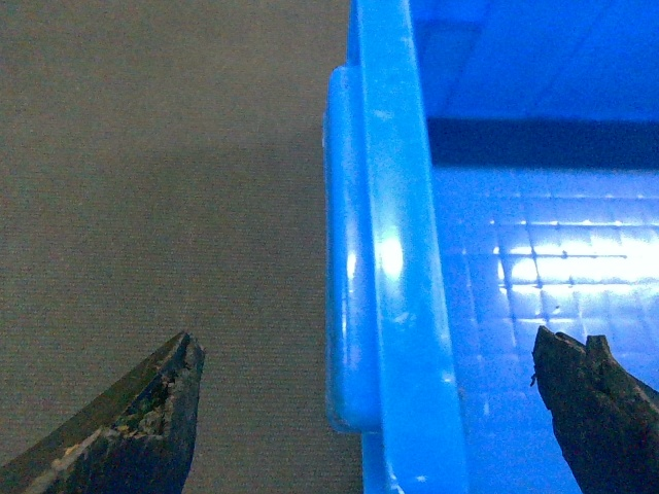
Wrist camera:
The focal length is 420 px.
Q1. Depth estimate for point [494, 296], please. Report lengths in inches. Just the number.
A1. 10.2

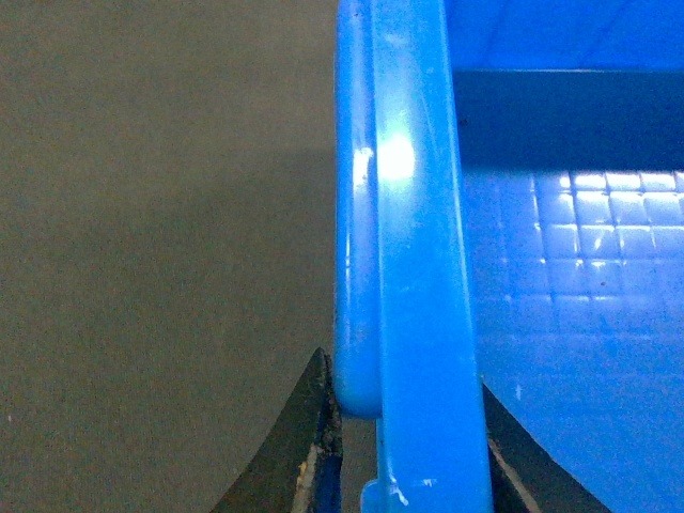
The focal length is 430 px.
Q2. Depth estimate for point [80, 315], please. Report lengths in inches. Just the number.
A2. 11.1

